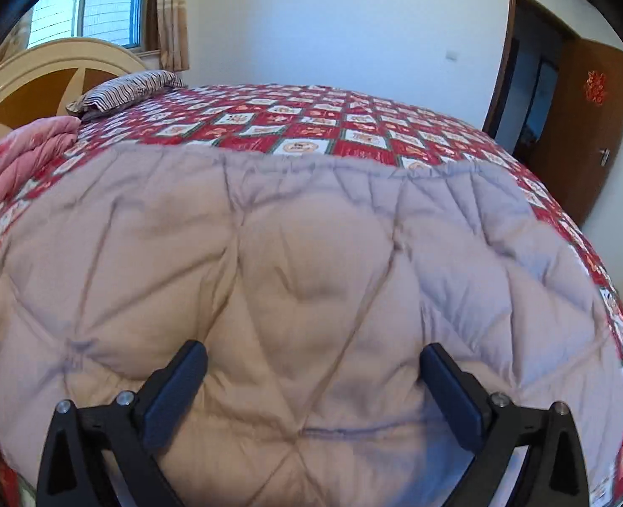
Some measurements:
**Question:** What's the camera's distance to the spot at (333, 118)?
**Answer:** It's about 55.6 centimetres away.

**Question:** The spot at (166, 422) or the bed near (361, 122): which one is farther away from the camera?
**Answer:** Looks like the bed near (361, 122).

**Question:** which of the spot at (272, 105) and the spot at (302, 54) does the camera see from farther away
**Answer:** My answer is the spot at (302, 54).

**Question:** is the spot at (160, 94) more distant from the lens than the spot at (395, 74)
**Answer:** No.

